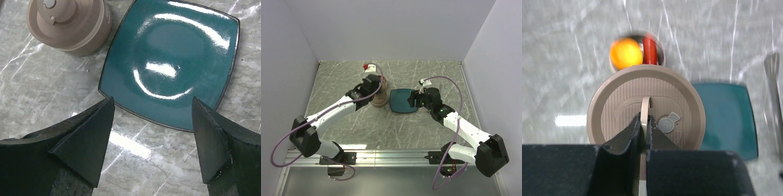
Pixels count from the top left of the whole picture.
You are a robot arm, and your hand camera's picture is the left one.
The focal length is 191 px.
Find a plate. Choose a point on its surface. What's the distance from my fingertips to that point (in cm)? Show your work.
Where the fingertips would meet: pixel (151, 102), depth ~ 14.9 cm
Plate: pixel (169, 55), depth ~ 28.7 cm
Ahead = object depth - fingertip depth = 28.7 - 14.9 = 13.8 cm
Right of the fingertips ~ 2.2 cm
Down from the fingertips ~ -5.3 cm
Total distance = sqrt(ahead**2 + right**2 + down**2) = sqrt(13.8**2 + 2.2**2 + (-5.3)**2) = 14.9 cm
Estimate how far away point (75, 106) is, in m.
0.322
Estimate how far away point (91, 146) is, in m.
0.103
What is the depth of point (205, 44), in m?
0.276
